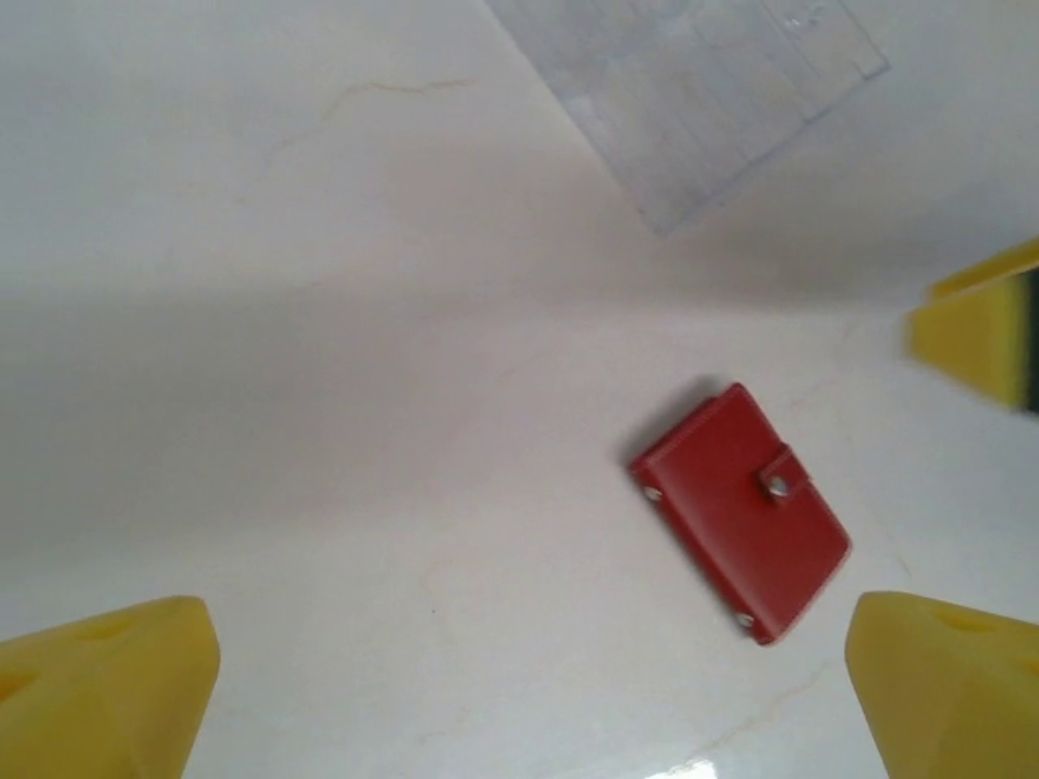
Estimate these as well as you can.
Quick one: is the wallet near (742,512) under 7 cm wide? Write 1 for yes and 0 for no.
0

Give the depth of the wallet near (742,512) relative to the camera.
Looks like 12.0 in.

